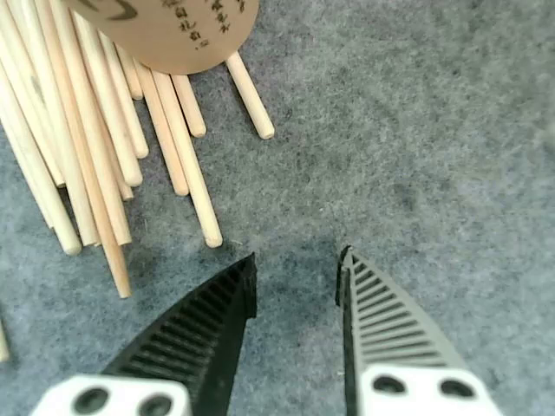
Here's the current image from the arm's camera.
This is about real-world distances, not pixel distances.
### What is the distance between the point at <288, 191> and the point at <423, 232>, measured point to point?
About 5.6cm.

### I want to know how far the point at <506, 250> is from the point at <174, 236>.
Somewhere around 13.2cm.

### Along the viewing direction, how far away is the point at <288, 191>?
Depth: 15.7cm.

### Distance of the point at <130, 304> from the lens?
Around 16.0cm.

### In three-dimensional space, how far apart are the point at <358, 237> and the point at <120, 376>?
Best guess: 10.3cm.

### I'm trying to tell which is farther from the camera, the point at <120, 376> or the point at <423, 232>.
The point at <423, 232>, I'd say.

